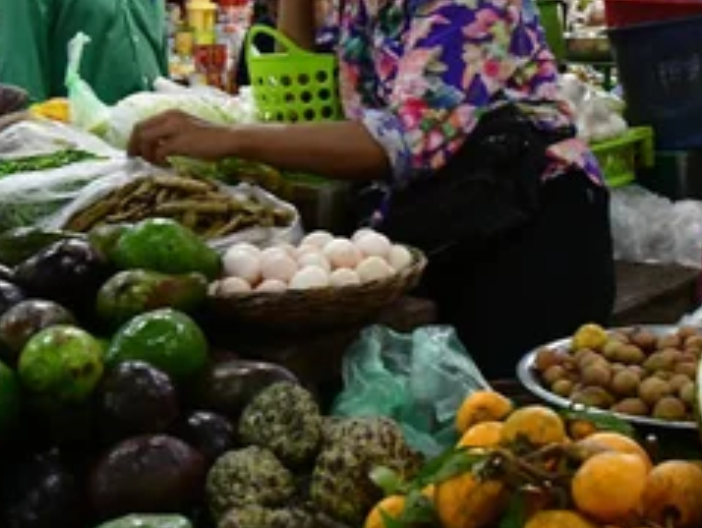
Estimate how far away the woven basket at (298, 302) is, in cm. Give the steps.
Edge pixels: (210, 317), (419, 282)
Physical span ≈ 33.3 cm
Span in the image = √((419 − 210)² + (317 − 282)²) = 212 px
Focal length ≈ 1340 px
Distance = focal length × physical span / span in the image = 1340 × 33.3 / 212 = 210.5 cm
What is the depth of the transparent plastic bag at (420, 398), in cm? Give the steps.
Edge pixels: (360, 332), (487, 388)
Physical span ≈ 22.0 cm
Span in the image = √((487 − 360)² + (388 − 332)²) = 139 px
Distance = focal length × physical span / span in the image = 1340 × 22.0 / 139 = 212.1 cm
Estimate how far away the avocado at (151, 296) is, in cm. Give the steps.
Edge pixels: (94, 309), (208, 284)
Physical span ≈ 16.8 cm
Span in the image = √((208 − 94)² + (309 − 284)²) = 117 px
Distance = focal length × physical span / span in the image = 1340 × 16.8 / 117 = 192.4 cm
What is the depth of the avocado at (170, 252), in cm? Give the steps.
Edge pixels: (109, 248), (219, 260)
Physical span ≈ 17.1 cm
Span in the image = √((219 − 109)² + (260 − 248)²) = 111 px
Distance = focal length × physical span / span in the image = 1340 × 17.1 / 111 = 206.4 cm
